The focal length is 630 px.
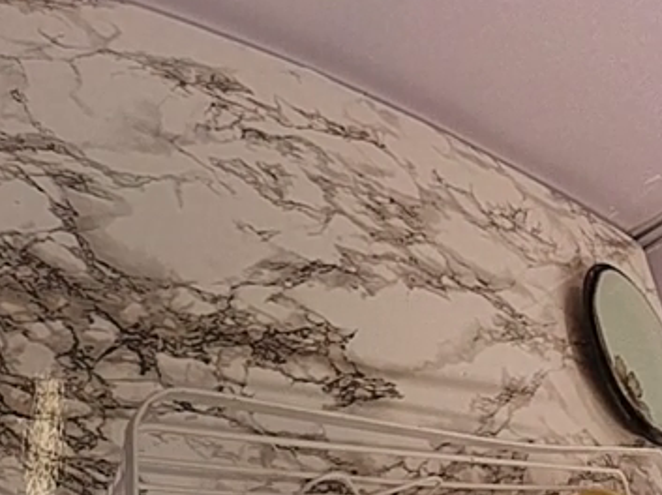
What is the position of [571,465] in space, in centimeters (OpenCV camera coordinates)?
(22.2, 19.1, 52.4)

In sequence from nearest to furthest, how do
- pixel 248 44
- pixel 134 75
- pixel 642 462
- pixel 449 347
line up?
pixel 134 75 < pixel 449 347 < pixel 248 44 < pixel 642 462

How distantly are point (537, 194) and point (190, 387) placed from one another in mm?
543

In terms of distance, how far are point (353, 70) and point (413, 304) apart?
25.9 cm

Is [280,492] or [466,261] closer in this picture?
[280,492]

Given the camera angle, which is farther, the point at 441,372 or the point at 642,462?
the point at 642,462

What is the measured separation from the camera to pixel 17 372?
0.296 metres

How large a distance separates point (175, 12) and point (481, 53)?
306 millimetres

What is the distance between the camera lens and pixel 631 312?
72.1 centimetres

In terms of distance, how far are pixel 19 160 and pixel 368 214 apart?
282 millimetres

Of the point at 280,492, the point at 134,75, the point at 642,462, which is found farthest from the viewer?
the point at 642,462

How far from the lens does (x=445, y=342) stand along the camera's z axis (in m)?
0.502

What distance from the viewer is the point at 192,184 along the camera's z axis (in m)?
0.434

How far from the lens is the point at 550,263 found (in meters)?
0.684

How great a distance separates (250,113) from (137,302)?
0.703 feet

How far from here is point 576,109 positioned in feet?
2.305

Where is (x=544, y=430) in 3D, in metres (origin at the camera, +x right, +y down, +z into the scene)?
(0.193, 0.157, 0.526)

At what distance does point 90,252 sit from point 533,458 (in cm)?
38.8

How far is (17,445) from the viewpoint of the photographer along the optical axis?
0.904 feet

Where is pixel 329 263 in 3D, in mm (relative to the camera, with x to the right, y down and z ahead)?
(-1, 12, 472)

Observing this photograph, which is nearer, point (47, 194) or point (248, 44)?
point (47, 194)

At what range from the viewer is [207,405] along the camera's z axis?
0.351 meters

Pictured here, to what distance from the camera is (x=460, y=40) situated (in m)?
0.613
